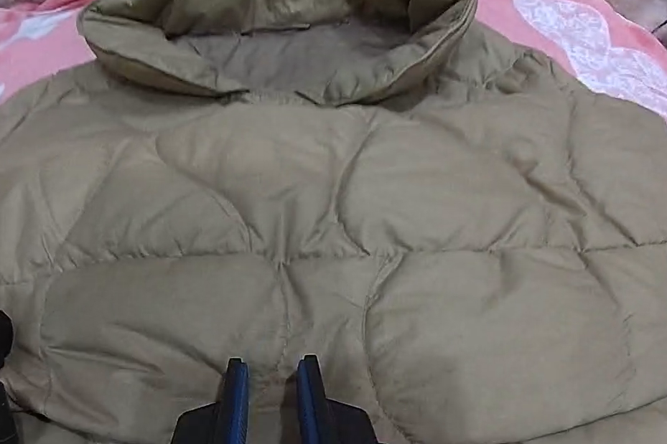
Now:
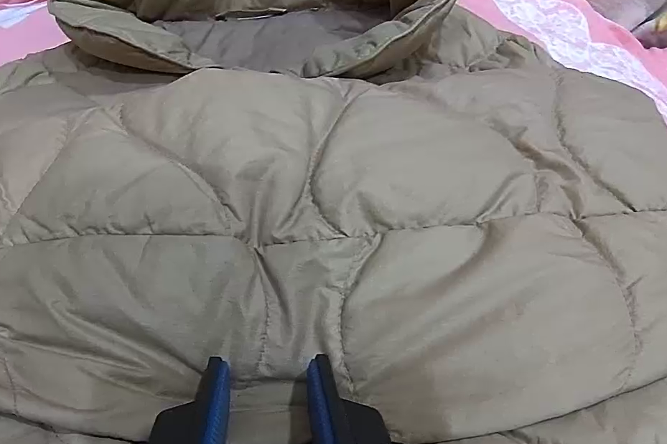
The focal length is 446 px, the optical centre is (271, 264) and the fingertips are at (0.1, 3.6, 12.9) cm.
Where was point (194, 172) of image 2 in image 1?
[222, 196]
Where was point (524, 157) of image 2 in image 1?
[534, 190]
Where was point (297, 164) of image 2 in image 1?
[321, 187]
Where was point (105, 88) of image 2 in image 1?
[137, 110]
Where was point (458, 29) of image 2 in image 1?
[475, 45]
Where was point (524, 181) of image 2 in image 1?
[533, 214]
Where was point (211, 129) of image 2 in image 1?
[238, 156]
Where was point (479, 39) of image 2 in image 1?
[496, 56]
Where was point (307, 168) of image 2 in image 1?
[331, 190]
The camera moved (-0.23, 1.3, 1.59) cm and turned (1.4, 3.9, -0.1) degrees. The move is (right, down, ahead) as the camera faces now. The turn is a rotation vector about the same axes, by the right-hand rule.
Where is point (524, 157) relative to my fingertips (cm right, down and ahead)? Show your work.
In image 1: (534, 190)
Lens distortion: too large to triangulate
Depth ≈ 15.0 cm
Right of the camera ≈ 9.9 cm
Down from the camera ≈ -4.2 cm
From the fingertips = (right, down, depth) - fingertips = (9.9, -4.2, 15.0) - (0.1, 3.6, 12.9) = (9.8, -7.8, 2.1) cm
Would closing now pinch that exact spot? no
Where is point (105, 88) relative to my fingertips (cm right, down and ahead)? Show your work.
In image 1: (137, 110)
Lens distortion: too large to triangulate
Depth ≈ 22.2 cm
Right of the camera ≈ -9.2 cm
Down from the camera ≈ -9.8 cm
From the fingertips = (right, down, depth) - fingertips = (-9.2, -9.8, 22.2) - (0.1, 3.6, 12.9) = (-9.3, -13.4, 9.3) cm
Would closing now pinch that exact spot? no
